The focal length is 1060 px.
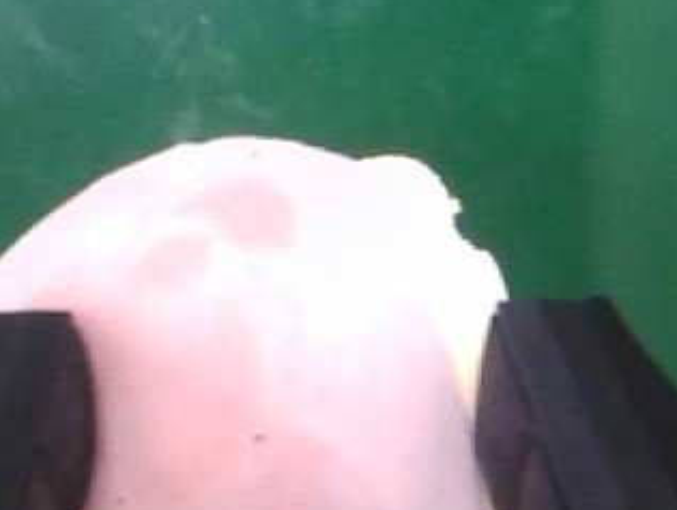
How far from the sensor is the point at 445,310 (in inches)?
4.65

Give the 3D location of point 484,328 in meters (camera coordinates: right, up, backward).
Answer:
(0.016, -0.008, -0.117)

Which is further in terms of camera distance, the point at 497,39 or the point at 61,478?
the point at 497,39

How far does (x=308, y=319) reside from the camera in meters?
0.114

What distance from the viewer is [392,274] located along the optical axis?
0.388ft

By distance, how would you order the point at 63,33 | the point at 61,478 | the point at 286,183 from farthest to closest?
the point at 63,33, the point at 286,183, the point at 61,478

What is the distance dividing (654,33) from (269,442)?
10.8 cm

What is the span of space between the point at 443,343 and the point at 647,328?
0.253 feet

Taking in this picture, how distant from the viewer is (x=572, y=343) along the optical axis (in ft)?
0.340

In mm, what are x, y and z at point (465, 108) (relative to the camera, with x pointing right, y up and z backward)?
(21, 25, -178)

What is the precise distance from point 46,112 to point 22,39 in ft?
0.043

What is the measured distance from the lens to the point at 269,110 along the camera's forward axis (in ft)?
0.579

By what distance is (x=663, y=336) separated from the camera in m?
0.182

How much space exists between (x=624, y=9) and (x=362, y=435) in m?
0.102

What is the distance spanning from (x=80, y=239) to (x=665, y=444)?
66 millimetres

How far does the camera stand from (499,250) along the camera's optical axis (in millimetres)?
180

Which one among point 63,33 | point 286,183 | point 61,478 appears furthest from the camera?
point 63,33

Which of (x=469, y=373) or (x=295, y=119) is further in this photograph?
(x=295, y=119)

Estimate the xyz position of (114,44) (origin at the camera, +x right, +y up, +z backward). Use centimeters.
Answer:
(-3.8, 3.5, -17.4)

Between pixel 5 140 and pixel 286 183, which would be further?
pixel 5 140

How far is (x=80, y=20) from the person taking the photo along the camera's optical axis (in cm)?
17.4

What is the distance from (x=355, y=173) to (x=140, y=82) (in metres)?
0.060

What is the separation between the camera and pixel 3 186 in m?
0.175
